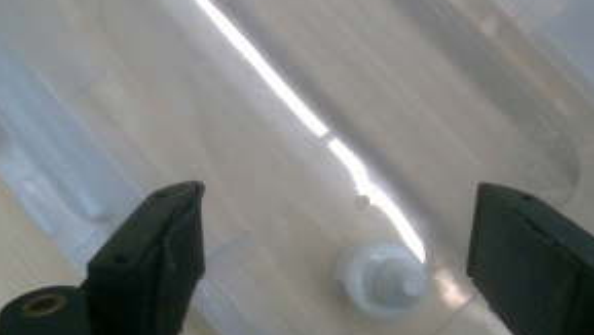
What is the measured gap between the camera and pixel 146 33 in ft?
0.788

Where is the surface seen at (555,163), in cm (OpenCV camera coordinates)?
(13.8, -0.2, 23.7)

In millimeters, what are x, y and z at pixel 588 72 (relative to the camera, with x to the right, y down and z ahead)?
(161, -52, 247)

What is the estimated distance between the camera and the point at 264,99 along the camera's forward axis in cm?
23.6

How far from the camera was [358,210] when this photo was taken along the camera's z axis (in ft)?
0.747

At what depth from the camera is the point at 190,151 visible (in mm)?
229

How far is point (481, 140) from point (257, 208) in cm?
12.3

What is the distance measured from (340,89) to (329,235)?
7.7 centimetres

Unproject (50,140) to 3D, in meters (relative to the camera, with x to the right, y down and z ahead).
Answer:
(-0.071, -0.008, 0.129)

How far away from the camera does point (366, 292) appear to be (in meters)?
0.167

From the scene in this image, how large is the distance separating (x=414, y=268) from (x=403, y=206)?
0.072 metres

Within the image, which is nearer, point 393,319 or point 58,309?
point 58,309

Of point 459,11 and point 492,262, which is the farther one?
point 459,11

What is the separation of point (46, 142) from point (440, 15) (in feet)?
0.685

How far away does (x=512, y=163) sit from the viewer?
23.6 centimetres

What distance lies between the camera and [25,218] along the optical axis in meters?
0.220

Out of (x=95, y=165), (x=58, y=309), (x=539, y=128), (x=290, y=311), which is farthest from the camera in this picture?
(x=539, y=128)

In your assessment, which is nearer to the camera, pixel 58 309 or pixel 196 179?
pixel 58 309

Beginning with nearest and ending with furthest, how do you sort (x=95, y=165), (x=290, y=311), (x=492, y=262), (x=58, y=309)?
(x=58, y=309) < (x=492, y=262) < (x=95, y=165) < (x=290, y=311)

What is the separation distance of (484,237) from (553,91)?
0.610 feet

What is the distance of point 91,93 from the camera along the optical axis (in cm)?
23.3

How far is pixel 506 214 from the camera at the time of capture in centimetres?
8.9
